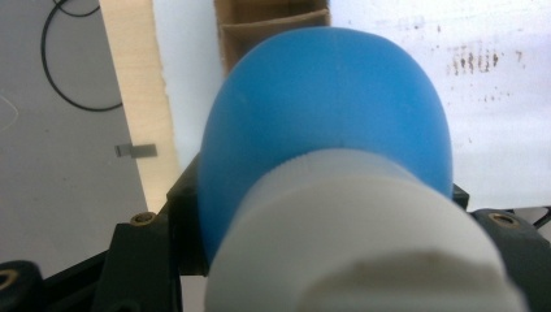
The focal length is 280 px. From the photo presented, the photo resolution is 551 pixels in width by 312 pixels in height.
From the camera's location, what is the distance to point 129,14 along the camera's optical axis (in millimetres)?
399

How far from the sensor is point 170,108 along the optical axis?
423 mm

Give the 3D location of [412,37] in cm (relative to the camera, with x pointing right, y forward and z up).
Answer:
(19.5, 39.4, 16.7)

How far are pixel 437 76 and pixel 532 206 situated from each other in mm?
271

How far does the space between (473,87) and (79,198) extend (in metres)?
1.29

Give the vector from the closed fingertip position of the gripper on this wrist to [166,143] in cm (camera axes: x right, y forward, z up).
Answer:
(-18.2, 33.5, 2.6)

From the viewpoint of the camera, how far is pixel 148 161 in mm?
457

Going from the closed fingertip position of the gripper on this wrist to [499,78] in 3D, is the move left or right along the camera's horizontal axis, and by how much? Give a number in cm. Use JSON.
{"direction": "right", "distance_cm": 31.6}

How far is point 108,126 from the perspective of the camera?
3.347ft

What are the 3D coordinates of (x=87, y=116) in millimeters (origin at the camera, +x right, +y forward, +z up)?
(-677, 1014, 142)

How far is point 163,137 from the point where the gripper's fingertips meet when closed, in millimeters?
383

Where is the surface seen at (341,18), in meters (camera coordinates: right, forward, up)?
(0.093, 0.390, 0.191)

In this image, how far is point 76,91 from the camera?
0.99 meters

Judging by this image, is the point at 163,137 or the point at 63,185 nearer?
the point at 163,137

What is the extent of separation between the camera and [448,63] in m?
0.40

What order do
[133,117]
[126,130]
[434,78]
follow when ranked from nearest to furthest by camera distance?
[434,78] → [133,117] → [126,130]

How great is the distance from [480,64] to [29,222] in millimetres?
1533

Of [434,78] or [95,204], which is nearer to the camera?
[434,78]

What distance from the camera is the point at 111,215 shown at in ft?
3.65

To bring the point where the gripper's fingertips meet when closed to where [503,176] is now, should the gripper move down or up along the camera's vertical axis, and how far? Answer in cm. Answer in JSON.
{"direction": "down", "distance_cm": 2.6}

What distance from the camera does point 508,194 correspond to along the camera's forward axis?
0.45 meters

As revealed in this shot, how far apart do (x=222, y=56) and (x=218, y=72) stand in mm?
173

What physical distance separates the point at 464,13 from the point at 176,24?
1.316 ft

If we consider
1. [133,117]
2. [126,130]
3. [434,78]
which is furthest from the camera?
[126,130]

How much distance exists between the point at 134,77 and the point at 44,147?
2.987ft

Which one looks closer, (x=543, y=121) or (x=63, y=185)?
(x=543, y=121)

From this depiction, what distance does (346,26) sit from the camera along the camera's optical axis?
393mm
